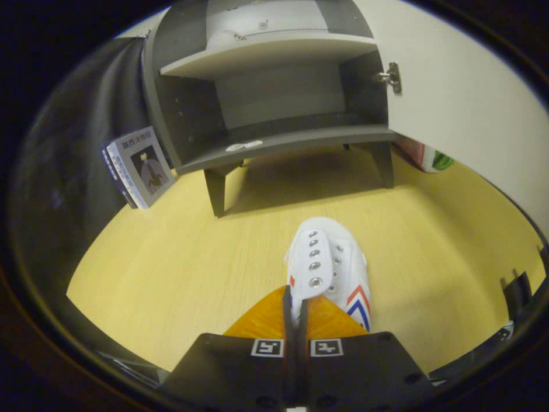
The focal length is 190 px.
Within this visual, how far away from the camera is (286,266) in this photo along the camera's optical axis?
0.233m

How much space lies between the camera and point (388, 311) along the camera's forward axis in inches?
5.57

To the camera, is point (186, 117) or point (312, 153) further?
point (312, 153)

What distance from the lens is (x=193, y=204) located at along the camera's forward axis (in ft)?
1.446

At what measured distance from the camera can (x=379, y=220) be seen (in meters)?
0.259

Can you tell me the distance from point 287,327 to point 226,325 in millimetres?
141

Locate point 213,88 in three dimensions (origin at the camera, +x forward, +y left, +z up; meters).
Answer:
(0.402, 0.175, 0.359)

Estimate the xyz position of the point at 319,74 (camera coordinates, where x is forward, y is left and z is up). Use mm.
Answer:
(396, -106, 418)

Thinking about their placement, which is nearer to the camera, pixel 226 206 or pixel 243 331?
pixel 243 331

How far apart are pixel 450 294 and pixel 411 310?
6.5 cm

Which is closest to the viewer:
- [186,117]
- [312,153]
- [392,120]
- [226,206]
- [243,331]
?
[243,331]

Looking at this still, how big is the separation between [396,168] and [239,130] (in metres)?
0.402

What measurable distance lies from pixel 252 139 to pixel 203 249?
0.734ft

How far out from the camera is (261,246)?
0.275 meters

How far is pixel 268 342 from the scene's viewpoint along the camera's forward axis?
0.214 feet

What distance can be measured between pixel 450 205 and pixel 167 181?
784mm

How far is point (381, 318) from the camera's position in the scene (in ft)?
0.451

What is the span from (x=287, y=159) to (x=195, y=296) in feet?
1.408

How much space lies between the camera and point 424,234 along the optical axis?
0.712ft

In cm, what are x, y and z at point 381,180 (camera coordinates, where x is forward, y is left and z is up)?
(35.3, -22.2, 6.3)

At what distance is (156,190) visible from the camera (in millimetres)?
533

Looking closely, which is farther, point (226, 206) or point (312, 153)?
point (312, 153)

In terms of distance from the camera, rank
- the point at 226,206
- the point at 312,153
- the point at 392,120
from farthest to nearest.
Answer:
the point at 312,153 → the point at 226,206 → the point at 392,120
